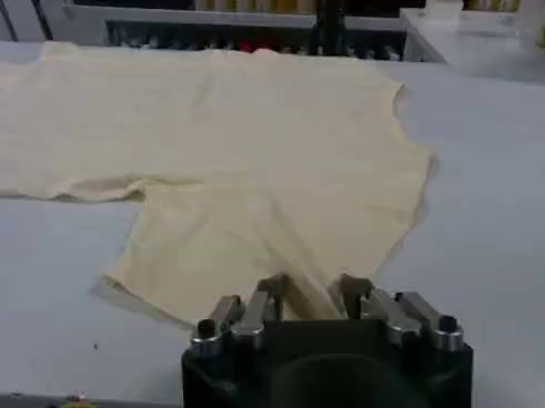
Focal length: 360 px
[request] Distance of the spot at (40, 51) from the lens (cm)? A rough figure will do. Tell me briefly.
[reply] The spot at (40, 51) sits 58 cm from the camera.
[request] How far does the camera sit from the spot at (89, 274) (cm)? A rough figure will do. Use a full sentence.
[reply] The estimated depth of the spot at (89, 274) from the camera is 25 cm.
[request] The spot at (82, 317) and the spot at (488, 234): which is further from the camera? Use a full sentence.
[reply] Of the spot at (82, 317) and the spot at (488, 234), the one farther from the camera is the spot at (488, 234).
